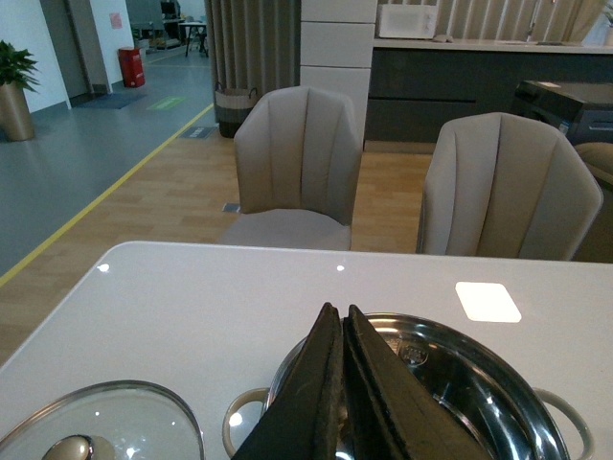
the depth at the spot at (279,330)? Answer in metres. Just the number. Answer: 0.60
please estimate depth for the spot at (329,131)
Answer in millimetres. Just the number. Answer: 1386
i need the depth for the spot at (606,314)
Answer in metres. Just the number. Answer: 0.64
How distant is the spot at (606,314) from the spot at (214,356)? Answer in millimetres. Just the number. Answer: 651
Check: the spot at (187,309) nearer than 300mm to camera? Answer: No
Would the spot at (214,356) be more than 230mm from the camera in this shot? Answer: Yes
